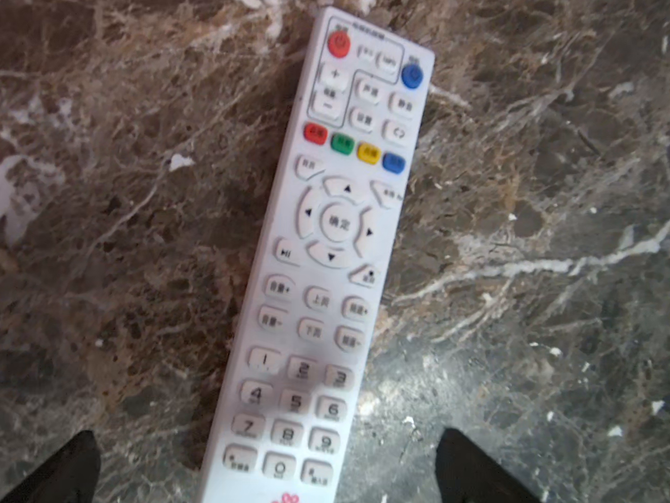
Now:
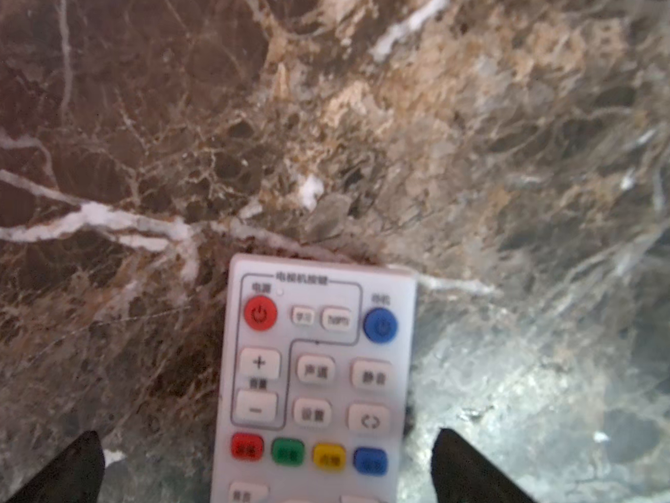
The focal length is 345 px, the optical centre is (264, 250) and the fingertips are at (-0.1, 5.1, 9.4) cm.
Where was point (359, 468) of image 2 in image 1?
[385, 166]
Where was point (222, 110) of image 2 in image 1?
out of view
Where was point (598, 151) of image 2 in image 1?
[533, 36]
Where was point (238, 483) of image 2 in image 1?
[306, 156]
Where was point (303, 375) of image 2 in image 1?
[361, 92]
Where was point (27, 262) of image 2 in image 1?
out of view
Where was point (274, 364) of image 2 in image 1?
[344, 79]
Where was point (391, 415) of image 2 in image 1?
[410, 134]
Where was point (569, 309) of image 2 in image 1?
[506, 129]
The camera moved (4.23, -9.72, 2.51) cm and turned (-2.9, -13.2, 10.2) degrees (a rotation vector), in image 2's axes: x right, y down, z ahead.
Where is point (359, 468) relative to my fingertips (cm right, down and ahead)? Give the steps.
In image 1: (385, 166)
Lens distortion: small
Corrected for the turn = (385, 166) rotated by (2.9, 13.2, -10.2) degrees = (465, 106)
Disparity in y = 106 - 468 = -362 px
Pixels from centre = 106 - 250 = -144 px
Depth = (focal length * move down - pixels from centre * move ahead) / disparity = (345 * (-9.72) - (-144) * 2.51) / (-362) = (-3353.4 - (-361.44)) / (-362) = -2991.96 / (-362) = 8.3 cm
Right of the camera ≈ 2.3 cm
Down from the camera ≈ 4.9 cm
Offset = (right, down, depth) - fingertips = (2.3, 4.9, 8.3) - (-0.1, 5.1, 9.4) = (2.4, -0.2, -1.1) cm
Between the fingers? maybe
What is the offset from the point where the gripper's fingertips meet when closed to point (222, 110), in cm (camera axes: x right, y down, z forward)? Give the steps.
In image 1: out of view, so can't triangulate
Estimated depth ≈ 10.3 cm
Right of the camera ≈ -1.3 cm
Down from the camera ≈ -3.9 cm
Offset = (right, down, depth) - fingertips = (-1.3, -3.9, 10.3) - (-0.1, 5.1, 9.4) = (-1.2, -9.0, 0.9) cm
Between the fingers? no
